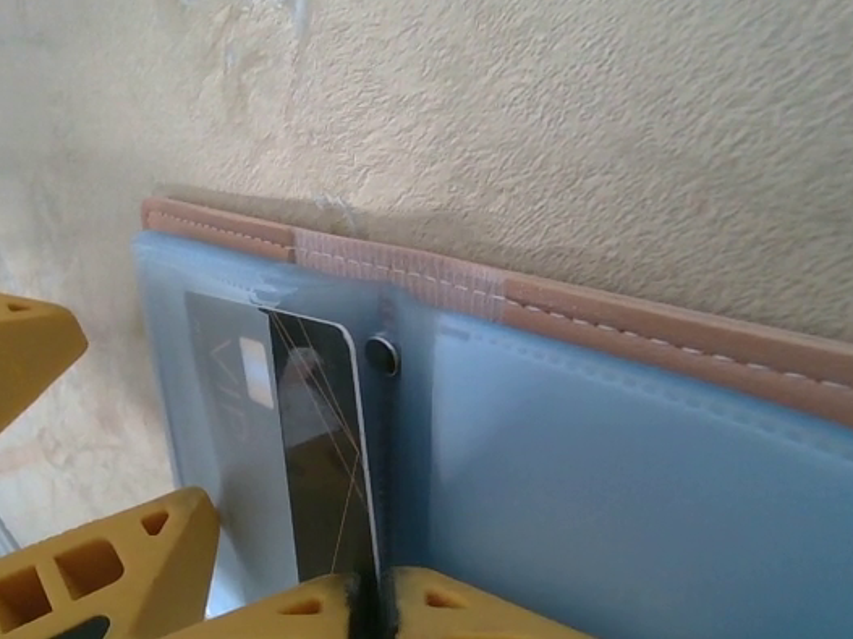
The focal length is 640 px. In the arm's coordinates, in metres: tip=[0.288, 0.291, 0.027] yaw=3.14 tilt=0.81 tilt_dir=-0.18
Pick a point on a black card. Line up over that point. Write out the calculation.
Black card: pixel (327, 455)
Where the gripper would land: (389, 591)
Offset right in the picture: about -0.014 m
Offset up in the picture: about 0.017 m
Picture right, in the arm's axes = (cos(yaw), sin(yaw)) = (cos(3.14), sin(3.14)) = (-1.000, 0.002)
Picture up, in the arm's axes = (-sin(yaw), cos(yaw)) = (-0.002, -1.000)
Move = offset right * picture right + offset up * picture up = -0.014 * (-1.000, 0.002) + 0.017 * (-0.002, -1.000) = (0.014, -0.017) m
Goal = tip + move = (0.288, 0.291) + (0.014, -0.017) = (0.302, 0.274) m
Length of the move = sqrt(0.014^2 + (-0.017)^2) = 0.022 m
Already lined up (within 0.02 m)? 0.022 >= 0.02, so no
